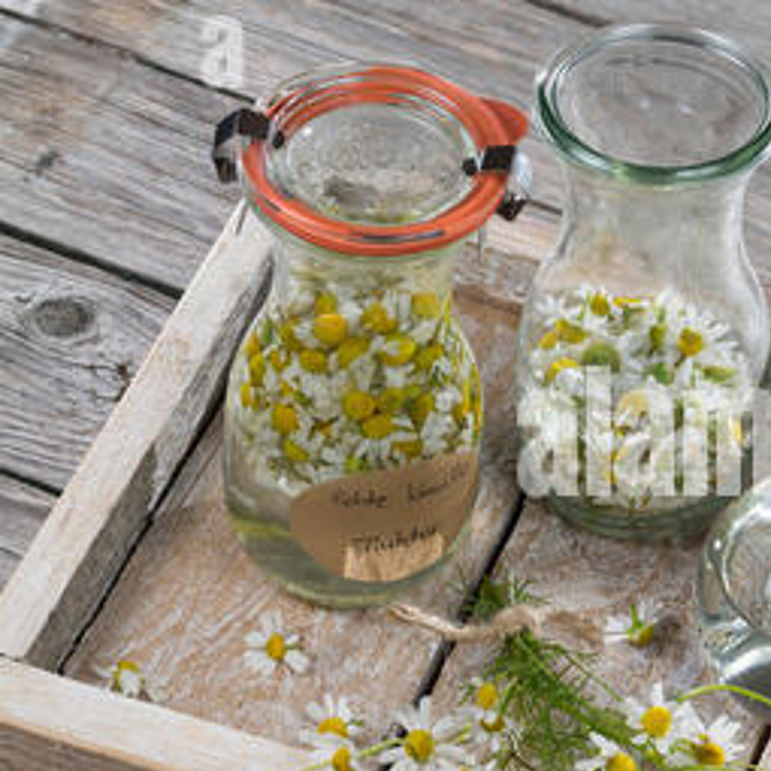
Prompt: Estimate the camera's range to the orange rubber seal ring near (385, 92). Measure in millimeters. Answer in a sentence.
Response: Looking through the camera, the orange rubber seal ring near (385, 92) is about 749 millimeters away.

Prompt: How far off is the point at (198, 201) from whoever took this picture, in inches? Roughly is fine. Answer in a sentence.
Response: The distance from the camera to the point at (198, 201) is 40 inches.

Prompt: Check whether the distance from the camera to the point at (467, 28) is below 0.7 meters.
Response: No.

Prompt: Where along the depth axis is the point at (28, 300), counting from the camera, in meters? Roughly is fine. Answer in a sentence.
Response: The range from the camera to the point at (28, 300) is 0.96 meters.

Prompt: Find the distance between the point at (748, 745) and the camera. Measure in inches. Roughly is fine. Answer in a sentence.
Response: The camera sees the point at (748, 745) at a depth of 31 inches.

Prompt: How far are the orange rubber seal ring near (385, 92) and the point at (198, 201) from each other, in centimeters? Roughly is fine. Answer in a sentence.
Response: In the real scene, the orange rubber seal ring near (385, 92) and the point at (198, 201) are separated by 28 centimeters, point to point.

